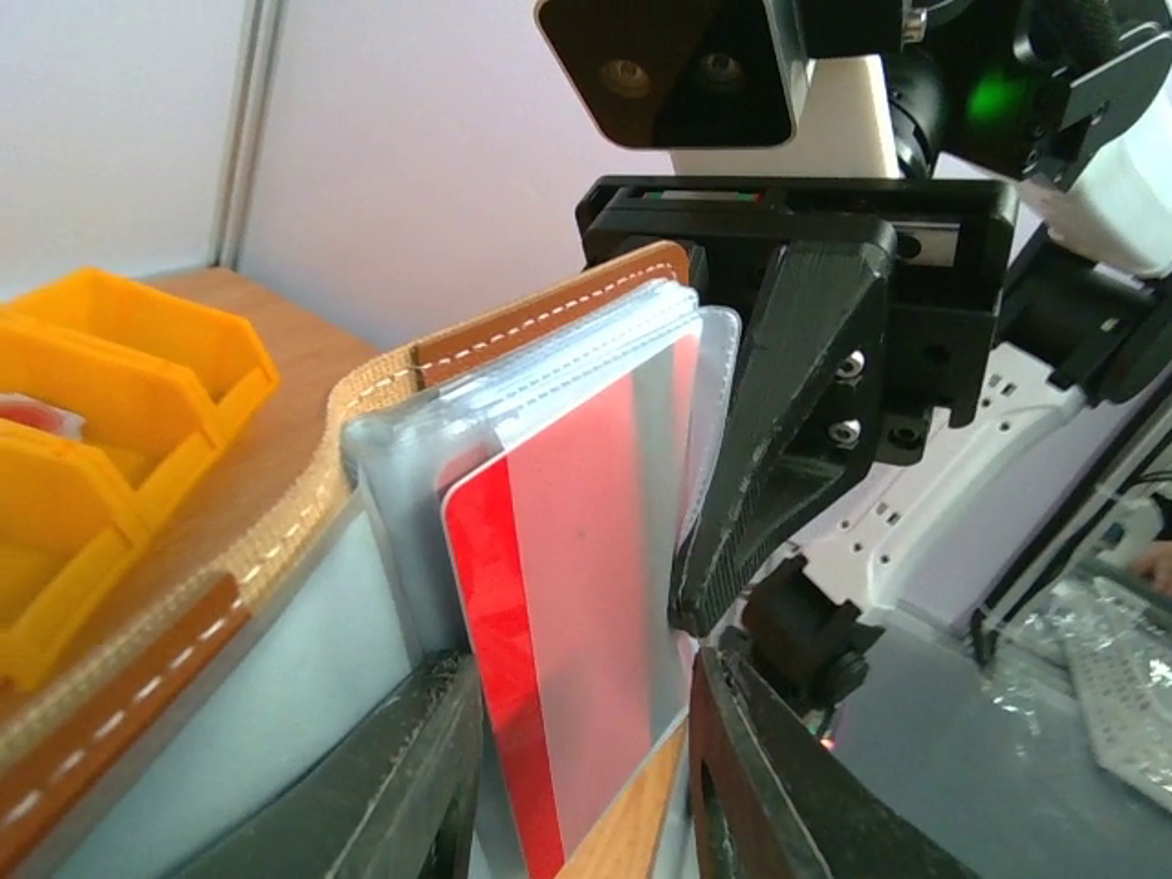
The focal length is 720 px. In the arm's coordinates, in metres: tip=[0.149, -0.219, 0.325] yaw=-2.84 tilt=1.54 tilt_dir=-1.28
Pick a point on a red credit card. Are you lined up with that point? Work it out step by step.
Red credit card: at (568, 605)
Going straight down, the gripper lands at: (536, 775)
Error right in the image ≈ -0.004 m
Error up in the image ≈ 0.011 m
Image right, in the arm's axes = (cos(yaw), sin(yaw)) = (cos(-2.84), sin(-2.84)) = (-0.955, -0.297)
Image up, in the arm's axes = (-sin(yaw), cos(yaw)) = (0.297, -0.955)
Move = error right × image right + error up × image up = -0.004 × (-0.955, -0.297) + 0.011 × (0.297, -0.955) = (0.007, -0.009) m
Goal = tip + move = (0.149, -0.219) + (0.007, -0.009) = (0.156, -0.228) m
Distance to move = √(0.007² + (-0.009)²) = 0.011 m
Lined up (within 0.02 m)? 0.011 < 0.02, so yes
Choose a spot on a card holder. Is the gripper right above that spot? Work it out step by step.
Card holder: at (596, 486)
Going straight down, the gripper lands at: (536, 775)
Error right in the image ≈ -0.006 m (as if seen from straight overhead; perspective puts the point's pixel right of the landing spot)
Error up in the image ≈ 0.018 m
Image right, in the arm's axes = (cos(yaw), sin(yaw)) = (cos(-2.84), sin(-2.84)) = (-0.955, -0.297)
Image up, in the arm's axes = (-sin(yaw), cos(yaw)) = (0.297, -0.955)
Move = error right × image right + error up × image up = -0.006 × (-0.955, -0.297) + 0.018 × (0.297, -0.955) = (0.011, -0.015) m
Goal = tip + move = (0.149, -0.219) + (0.011, -0.015) = (0.160, -0.234) m
Distance to move = √(0.011² + (-0.015)²) = 0.019 m
Lined up (within 0.02 m)? 0.019 < 0.02, so yes
